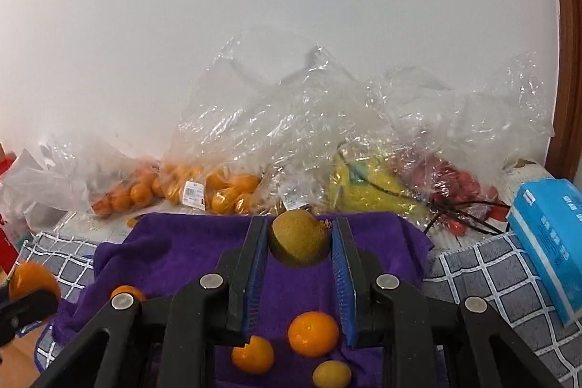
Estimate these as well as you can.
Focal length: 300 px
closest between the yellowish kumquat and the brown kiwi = brown kiwi
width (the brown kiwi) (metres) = 0.023
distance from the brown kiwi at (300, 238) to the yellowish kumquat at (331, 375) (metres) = 0.147
